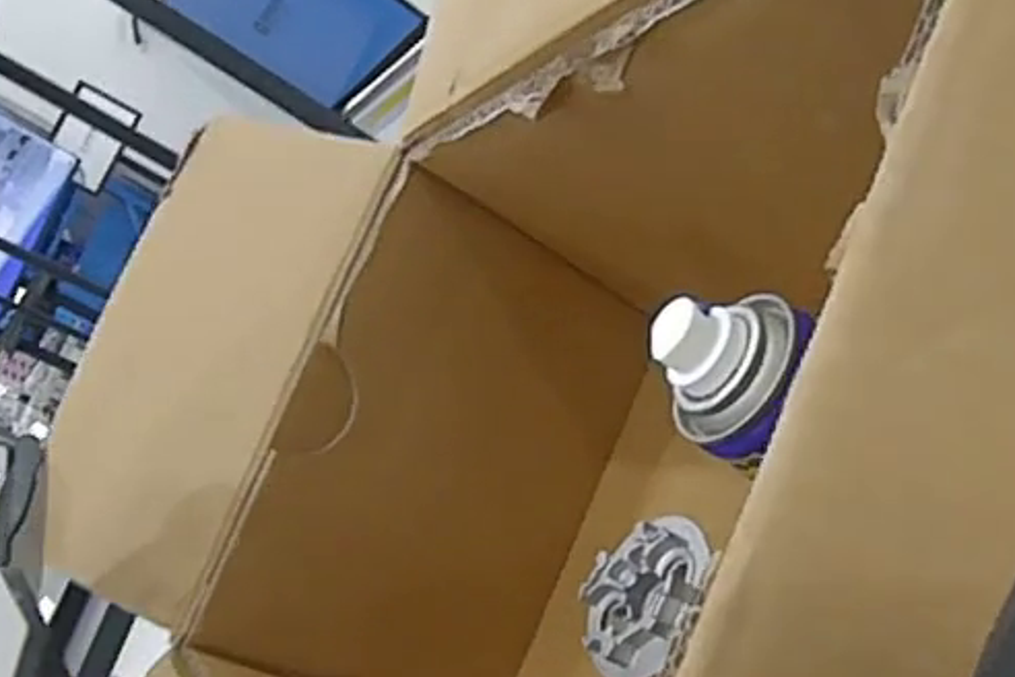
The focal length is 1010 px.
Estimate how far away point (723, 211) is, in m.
0.348
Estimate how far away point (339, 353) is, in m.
0.420
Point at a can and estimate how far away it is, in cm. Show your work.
Position in the image: (725, 370)
Edge pixels: (687, 439), (743, 298)
Apparent size = sqrt((743 - 687)^2 + (439 - 298)^2) = 152 px
Real size ≈ 4.0 cm
Distance from the camera = focal length * real size / apparent size = 1010 * 4.0 / 152 = 26.6 cm
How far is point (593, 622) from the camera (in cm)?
34.5
